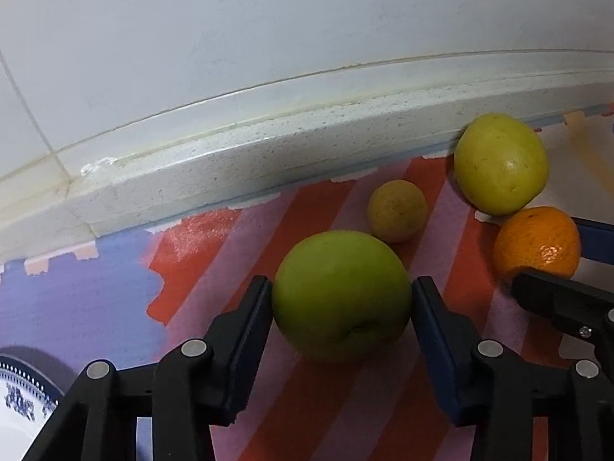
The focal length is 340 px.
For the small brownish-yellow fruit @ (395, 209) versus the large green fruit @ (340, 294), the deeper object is the small brownish-yellow fruit.
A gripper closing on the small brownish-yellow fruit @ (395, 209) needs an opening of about 3 centimeters.
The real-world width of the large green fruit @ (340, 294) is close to 5 centimeters.
